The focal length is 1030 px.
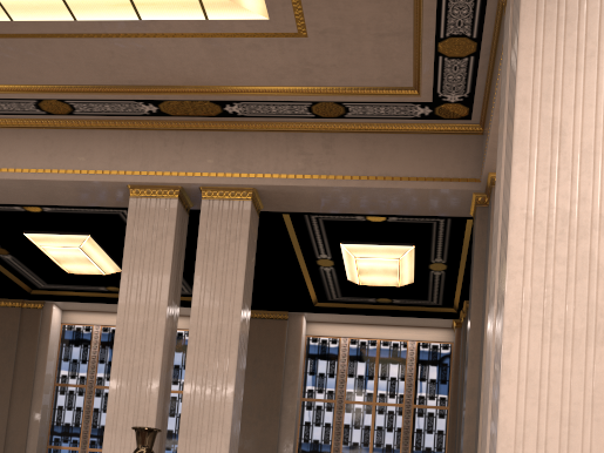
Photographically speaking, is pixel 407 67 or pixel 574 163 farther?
pixel 407 67

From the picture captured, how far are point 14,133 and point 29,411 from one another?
25.7 feet

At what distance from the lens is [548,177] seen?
7.28m

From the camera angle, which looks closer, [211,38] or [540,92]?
[540,92]

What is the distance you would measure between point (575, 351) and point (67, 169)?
31.1ft

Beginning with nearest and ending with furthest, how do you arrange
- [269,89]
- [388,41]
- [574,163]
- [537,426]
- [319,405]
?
[537,426] < [574,163] < [388,41] < [269,89] < [319,405]

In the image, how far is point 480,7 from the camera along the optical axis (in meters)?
11.6

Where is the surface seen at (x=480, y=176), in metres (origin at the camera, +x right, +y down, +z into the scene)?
(2.31, -0.61, 14.01)

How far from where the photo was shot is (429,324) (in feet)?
68.4

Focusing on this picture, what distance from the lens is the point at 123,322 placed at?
46.1 ft

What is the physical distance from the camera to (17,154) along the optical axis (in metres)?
14.8

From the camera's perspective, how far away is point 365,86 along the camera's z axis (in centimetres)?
1357

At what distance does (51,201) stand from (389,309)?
7583 millimetres

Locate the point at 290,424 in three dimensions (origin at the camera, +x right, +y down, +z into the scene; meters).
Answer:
(-0.22, 3.86, 20.12)

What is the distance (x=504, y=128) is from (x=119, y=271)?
12129 mm

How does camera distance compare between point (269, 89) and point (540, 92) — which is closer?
point (540, 92)

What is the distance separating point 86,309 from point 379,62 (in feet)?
36.1

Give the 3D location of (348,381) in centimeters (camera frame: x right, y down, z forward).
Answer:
(96, 313, 2085)

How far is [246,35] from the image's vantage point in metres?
12.6

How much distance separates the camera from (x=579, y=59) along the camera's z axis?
753 centimetres

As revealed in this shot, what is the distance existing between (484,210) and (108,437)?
582 centimetres

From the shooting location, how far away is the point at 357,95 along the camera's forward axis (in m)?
13.7

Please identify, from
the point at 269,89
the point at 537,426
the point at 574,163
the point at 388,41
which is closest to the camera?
the point at 537,426
